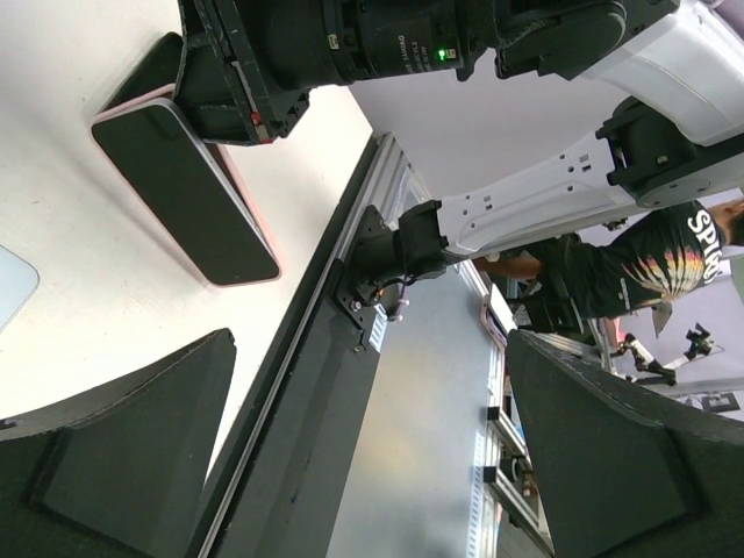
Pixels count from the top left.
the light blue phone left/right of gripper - Left.
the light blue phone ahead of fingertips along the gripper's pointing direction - 10 cm.
